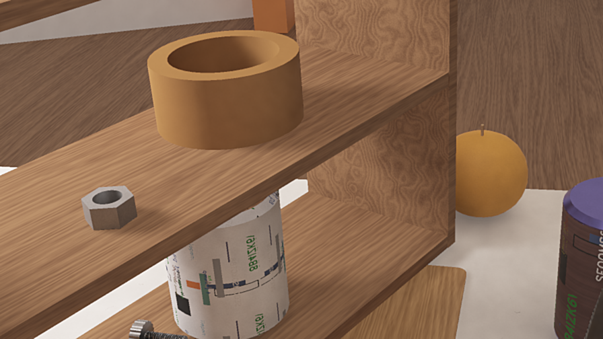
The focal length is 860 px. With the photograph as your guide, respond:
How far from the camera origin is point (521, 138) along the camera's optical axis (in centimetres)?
231.0

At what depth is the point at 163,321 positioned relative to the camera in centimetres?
64.0

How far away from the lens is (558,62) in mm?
2803

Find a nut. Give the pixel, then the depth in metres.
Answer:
[109, 208], 0.467 metres

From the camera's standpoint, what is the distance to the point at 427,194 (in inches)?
28.19

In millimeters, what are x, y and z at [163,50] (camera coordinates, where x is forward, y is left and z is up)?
(596, 95, 82)

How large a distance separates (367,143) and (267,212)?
0.608ft

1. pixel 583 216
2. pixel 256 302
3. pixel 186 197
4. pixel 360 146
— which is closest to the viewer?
pixel 186 197

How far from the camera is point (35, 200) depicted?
1.679ft

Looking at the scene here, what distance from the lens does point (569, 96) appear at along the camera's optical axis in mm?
2545

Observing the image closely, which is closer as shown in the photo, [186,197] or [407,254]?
[186,197]

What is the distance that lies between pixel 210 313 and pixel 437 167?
22.6 cm

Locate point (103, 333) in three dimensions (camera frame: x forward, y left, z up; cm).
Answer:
(63.1, 14.5, -12.0)

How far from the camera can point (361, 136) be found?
58.4cm

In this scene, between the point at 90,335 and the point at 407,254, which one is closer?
the point at 90,335

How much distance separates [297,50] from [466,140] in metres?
0.23

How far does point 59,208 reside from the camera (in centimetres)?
50.0

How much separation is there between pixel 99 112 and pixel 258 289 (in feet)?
7.22
